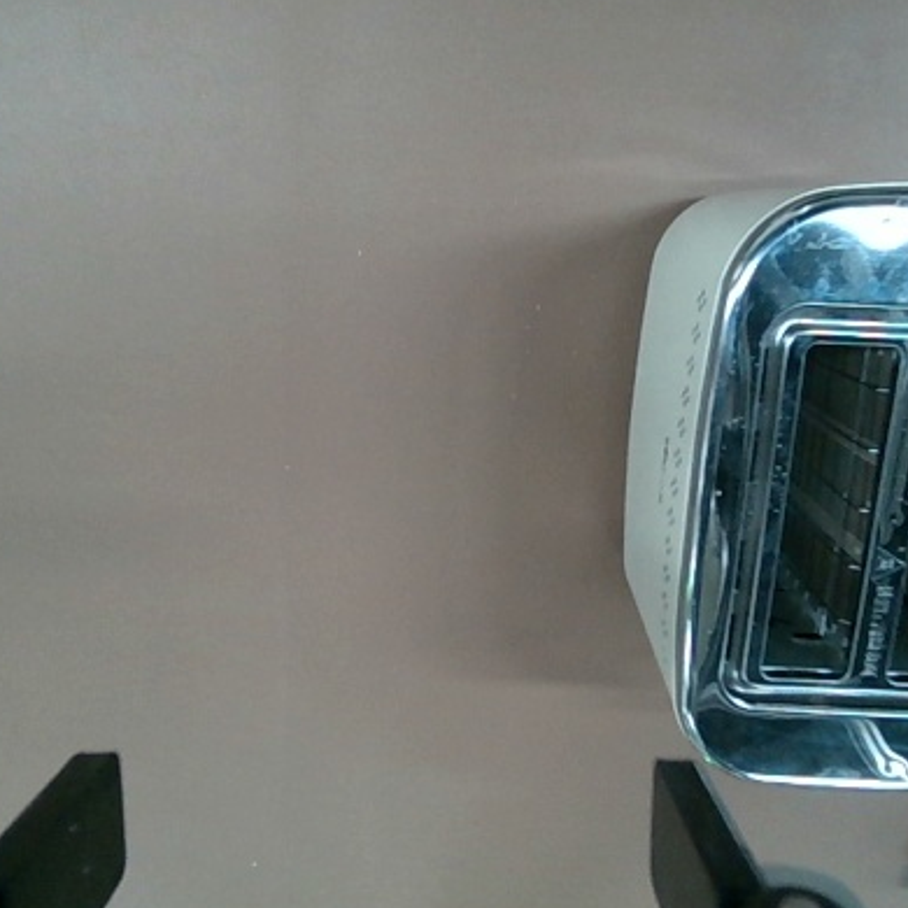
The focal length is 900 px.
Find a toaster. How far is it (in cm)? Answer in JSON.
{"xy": [892, 494], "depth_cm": 35.0}
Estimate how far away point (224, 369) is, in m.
0.52
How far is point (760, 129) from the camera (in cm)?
48.0
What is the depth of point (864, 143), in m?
0.48
